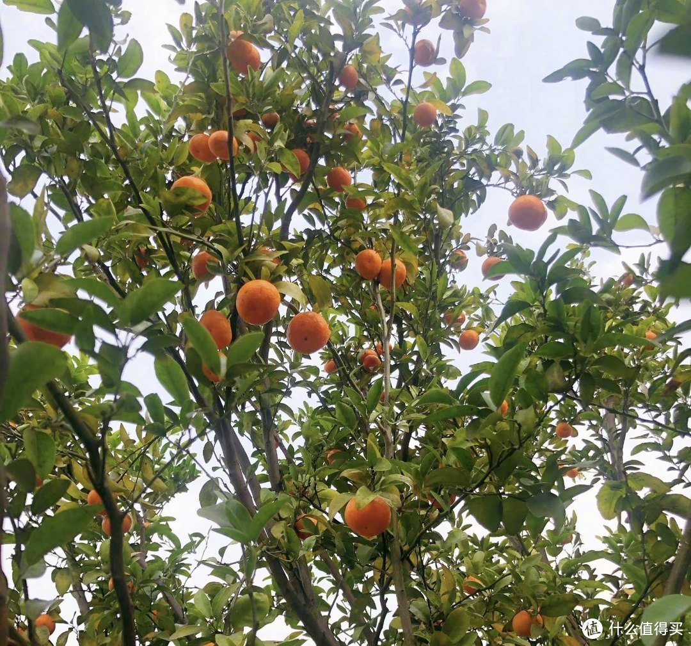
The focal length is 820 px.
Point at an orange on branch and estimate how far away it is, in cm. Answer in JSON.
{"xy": [41, 331], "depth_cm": 91.0}
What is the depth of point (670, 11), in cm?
92.6
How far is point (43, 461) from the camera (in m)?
0.885
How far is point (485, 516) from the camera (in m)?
1.105
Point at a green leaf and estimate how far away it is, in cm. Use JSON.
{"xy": [56, 532], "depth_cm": 72.8}
